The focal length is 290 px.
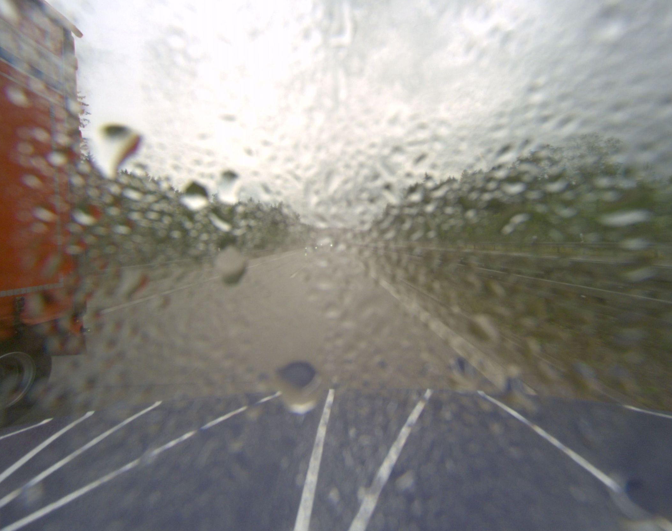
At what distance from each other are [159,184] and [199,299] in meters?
81.2

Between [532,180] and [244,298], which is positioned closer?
[244,298]

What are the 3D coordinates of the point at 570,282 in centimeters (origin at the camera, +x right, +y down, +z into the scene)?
(351, 25, 441)

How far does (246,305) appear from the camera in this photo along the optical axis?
7.81 metres

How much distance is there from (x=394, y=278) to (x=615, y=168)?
84.9 m

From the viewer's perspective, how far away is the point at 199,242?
24303mm

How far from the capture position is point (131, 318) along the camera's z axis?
6694 mm

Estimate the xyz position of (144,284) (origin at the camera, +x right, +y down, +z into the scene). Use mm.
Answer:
(-8541, 815, 12923)

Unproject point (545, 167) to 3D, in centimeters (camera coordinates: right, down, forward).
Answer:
(5342, -2492, 7269)

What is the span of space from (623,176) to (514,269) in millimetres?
93244

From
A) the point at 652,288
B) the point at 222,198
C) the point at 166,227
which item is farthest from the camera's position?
the point at 222,198

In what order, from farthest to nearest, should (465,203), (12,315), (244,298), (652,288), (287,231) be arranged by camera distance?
(287,231) > (465,203) > (244,298) > (652,288) > (12,315)

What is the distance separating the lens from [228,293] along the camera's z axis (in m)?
9.76

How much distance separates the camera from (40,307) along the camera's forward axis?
2.80m

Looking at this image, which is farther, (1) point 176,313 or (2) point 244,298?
(2) point 244,298

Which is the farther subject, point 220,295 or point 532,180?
point 532,180

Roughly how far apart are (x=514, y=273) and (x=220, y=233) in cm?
2878

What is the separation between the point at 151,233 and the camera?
60.5 feet

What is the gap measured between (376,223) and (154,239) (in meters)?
20.5

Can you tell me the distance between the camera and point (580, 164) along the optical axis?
7125cm

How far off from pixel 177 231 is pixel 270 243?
1213 inches

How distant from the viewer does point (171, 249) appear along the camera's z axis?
819 inches

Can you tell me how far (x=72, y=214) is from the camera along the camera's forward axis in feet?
10.1
